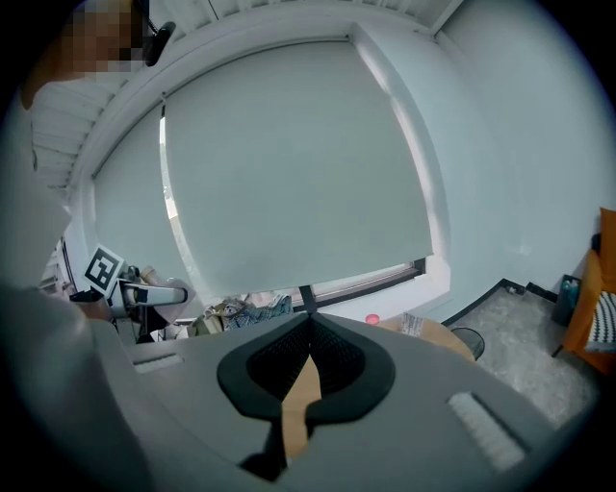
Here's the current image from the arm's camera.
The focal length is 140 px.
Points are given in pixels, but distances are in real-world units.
Euclidean the point at (395, 131)–the point at (313, 278):
110.2 cm
sensor-to-point at (380, 233) distance:
83.3 cm
range to the point at (395, 131):
72.5 cm
point-to-point distance the point at (240, 282)–the point at (324, 173):
91.2 cm
the point at (291, 300) depth estimate:
102.0 cm
camera depth of the point at (240, 282):
94.8 cm
camera range to the point at (313, 278):
90.8 cm
line length the point at (380, 233) to the point at (326, 189):
41.8 cm
